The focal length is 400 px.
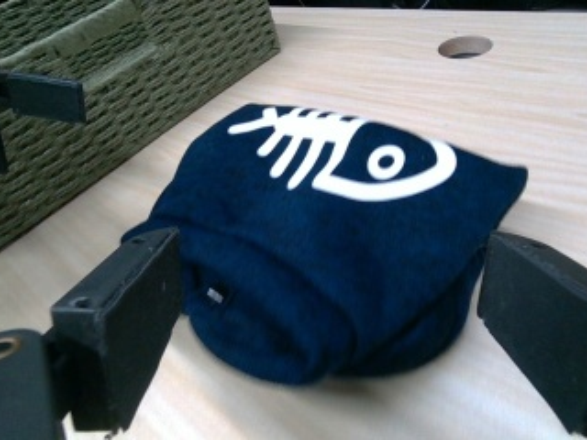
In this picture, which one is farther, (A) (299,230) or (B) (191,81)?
(B) (191,81)

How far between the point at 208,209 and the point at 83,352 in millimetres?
186

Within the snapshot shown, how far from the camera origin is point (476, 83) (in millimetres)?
341

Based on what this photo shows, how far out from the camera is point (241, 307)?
0.621ft

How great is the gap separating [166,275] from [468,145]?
0.262 metres

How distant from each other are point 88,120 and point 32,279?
0.480ft

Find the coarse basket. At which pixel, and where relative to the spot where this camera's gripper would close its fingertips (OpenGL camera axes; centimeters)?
(112, 101), offset (-17.3, 11.4, -24.9)

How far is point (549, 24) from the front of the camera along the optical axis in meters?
0.381

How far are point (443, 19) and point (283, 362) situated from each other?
0.434 m

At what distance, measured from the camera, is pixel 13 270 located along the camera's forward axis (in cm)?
31.5

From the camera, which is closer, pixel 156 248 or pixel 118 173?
pixel 156 248

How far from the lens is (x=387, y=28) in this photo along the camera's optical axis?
0.459 m

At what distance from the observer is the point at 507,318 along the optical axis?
8.8 cm

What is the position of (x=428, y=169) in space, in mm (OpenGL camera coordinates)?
(69, 26, -205)

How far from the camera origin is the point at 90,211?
345 mm

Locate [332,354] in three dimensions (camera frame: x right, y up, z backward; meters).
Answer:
(0.015, -0.052, -0.153)

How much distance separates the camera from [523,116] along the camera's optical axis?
11.65 inches

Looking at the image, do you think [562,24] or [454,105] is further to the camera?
[562,24]
